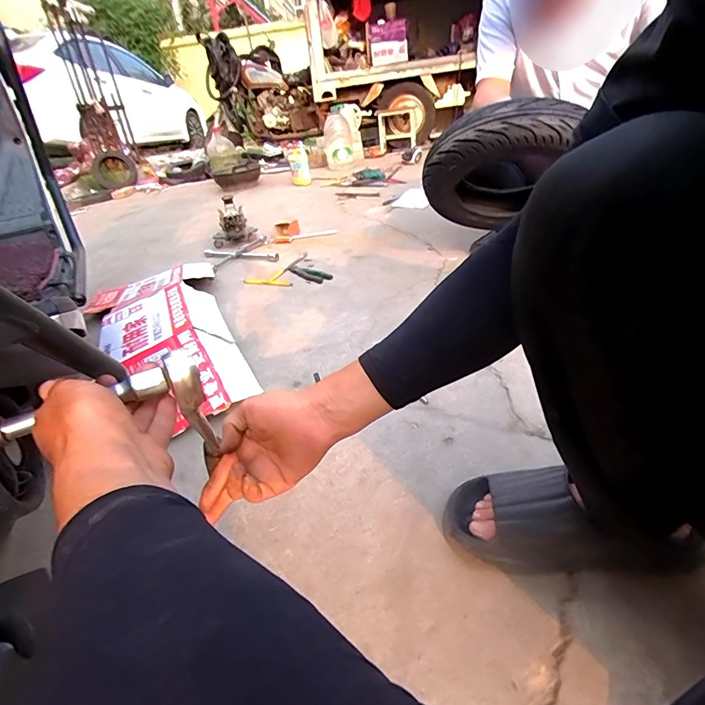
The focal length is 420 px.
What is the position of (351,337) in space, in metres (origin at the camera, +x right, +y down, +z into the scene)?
(-0.004, -0.037, 1.027)

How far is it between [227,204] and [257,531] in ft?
5.354

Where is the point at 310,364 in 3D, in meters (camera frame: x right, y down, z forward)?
(-0.091, 0.026, 0.929)

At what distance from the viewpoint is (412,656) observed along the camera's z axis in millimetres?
443

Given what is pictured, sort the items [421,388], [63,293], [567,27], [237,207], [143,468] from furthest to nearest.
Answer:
[237,207] > [567,27] > [63,293] > [421,388] > [143,468]

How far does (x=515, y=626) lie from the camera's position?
451mm

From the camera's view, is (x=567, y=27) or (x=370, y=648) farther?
(x=567, y=27)

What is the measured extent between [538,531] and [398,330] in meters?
0.287

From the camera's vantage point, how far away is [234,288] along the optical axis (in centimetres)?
134.7

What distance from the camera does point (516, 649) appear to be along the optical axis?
43.4 centimetres

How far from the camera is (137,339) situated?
0.855 m

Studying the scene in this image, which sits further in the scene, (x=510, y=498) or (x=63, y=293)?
(x=63, y=293)

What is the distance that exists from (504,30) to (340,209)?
1.189 meters

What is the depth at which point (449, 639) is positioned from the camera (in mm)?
449

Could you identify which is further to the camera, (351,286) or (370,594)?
(351,286)

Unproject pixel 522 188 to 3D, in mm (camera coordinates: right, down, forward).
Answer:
(447, -431, 1117)

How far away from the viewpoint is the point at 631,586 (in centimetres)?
46.5

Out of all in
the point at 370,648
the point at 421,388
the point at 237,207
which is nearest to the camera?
the point at 421,388

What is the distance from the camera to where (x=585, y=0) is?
0.977m

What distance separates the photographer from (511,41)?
1091 mm

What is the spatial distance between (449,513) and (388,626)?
0.152 meters

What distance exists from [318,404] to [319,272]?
1058 millimetres

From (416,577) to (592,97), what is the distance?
119.3cm
